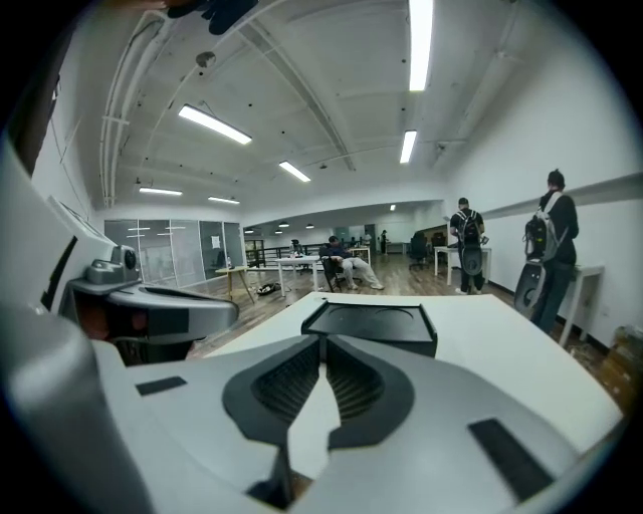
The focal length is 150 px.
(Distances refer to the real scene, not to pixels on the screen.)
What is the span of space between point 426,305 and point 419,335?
0.989 ft

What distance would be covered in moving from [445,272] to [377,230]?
8.605 feet

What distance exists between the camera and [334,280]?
10.182 ft

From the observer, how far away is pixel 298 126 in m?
2.444

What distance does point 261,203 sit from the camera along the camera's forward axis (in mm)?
5209

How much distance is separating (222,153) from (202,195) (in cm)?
233.2

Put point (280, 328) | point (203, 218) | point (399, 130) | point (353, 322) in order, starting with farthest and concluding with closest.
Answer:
1. point (203, 218)
2. point (399, 130)
3. point (280, 328)
4. point (353, 322)

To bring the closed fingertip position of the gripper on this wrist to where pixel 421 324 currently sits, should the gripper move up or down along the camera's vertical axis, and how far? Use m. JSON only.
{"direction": "down", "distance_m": 0.070}

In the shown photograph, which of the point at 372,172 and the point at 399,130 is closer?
the point at 399,130

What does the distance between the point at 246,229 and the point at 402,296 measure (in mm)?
6369

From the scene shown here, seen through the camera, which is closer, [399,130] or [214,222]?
[399,130]

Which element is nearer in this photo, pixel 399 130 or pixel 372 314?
pixel 372 314

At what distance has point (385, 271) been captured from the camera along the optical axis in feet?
13.879

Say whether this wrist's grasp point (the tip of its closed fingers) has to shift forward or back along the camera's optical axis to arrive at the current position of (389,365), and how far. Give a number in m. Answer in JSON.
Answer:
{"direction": "back", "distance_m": 0.052}

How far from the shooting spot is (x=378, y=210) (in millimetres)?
4960

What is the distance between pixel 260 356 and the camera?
65 mm

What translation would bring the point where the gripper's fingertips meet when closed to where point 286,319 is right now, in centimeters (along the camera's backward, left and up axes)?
(-36.2, 11.1, -14.3)

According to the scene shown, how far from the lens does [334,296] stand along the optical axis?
2.138 ft

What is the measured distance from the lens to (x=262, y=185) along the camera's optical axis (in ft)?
16.236

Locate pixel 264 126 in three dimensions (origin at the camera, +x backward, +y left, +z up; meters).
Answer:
(-2.306, 1.147, 2.618)

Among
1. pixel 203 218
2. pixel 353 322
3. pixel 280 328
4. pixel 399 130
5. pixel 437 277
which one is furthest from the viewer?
pixel 203 218

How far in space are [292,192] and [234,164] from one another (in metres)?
2.022

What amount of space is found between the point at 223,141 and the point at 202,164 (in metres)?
1.146

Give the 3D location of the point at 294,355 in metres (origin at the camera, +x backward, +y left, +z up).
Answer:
(-0.074, 0.015, -0.053)

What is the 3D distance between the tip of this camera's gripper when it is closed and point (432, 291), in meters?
3.051

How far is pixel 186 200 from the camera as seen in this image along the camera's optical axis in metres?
3.710

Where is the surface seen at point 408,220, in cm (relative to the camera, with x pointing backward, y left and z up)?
(-475.6, -294.6, 136.9)
